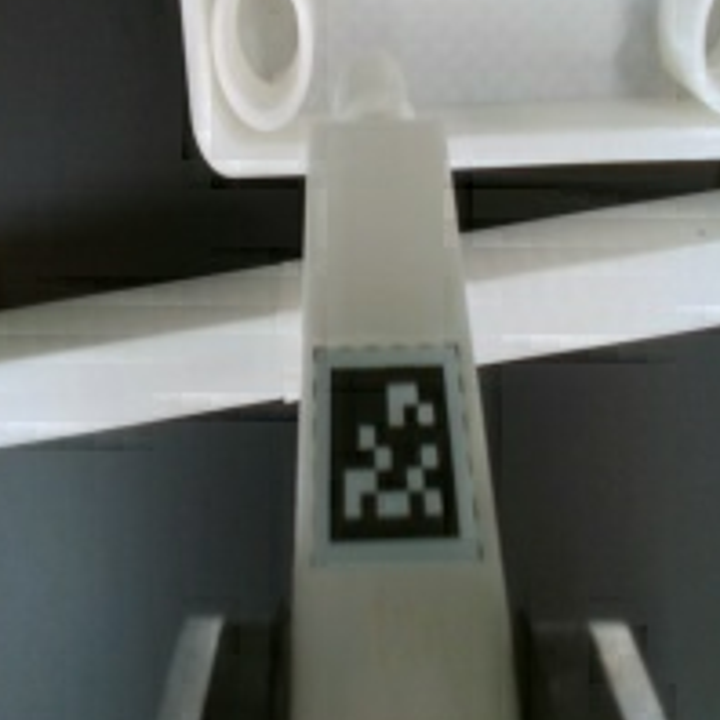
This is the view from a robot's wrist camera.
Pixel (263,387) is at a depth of 22 cm.
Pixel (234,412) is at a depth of 26 cm.
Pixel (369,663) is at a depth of 7 cm.
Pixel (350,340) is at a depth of 9 cm.
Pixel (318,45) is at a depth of 22 cm.
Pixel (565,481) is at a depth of 27 cm.
